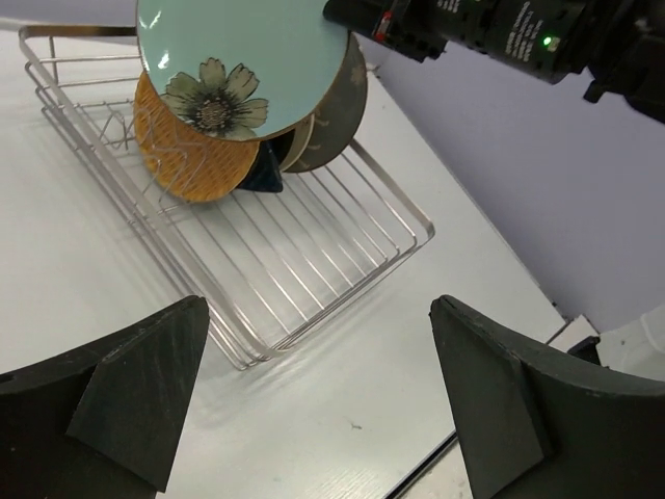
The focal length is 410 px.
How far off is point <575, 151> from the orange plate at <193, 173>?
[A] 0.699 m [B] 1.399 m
A

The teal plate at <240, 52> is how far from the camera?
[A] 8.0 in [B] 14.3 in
B

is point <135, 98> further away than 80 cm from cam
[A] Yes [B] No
B

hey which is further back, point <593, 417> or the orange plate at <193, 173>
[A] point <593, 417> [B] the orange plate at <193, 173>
B

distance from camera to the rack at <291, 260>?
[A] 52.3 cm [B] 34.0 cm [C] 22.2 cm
A

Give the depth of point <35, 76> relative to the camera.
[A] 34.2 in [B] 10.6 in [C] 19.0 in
C

